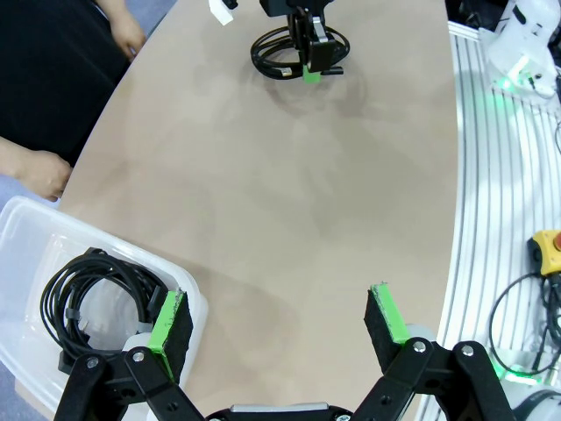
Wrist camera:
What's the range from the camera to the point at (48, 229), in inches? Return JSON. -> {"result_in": 15.4}
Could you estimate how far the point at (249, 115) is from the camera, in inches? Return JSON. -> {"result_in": 18.0}
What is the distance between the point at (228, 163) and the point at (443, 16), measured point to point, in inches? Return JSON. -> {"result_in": 21.4}
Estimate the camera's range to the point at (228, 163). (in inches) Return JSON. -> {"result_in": 17.1}
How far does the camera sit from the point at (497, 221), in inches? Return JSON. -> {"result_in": 20.1}
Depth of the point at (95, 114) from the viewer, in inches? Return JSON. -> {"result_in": 22.5}
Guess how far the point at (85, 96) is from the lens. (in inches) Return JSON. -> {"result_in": 20.9}
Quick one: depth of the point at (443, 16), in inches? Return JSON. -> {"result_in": 20.0}
